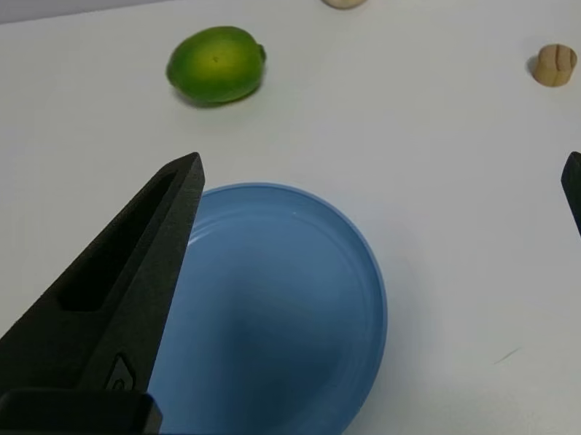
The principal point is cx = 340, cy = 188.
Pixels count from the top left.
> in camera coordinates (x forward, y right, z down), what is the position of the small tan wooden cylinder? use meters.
(0.396, 0.181, -0.105)
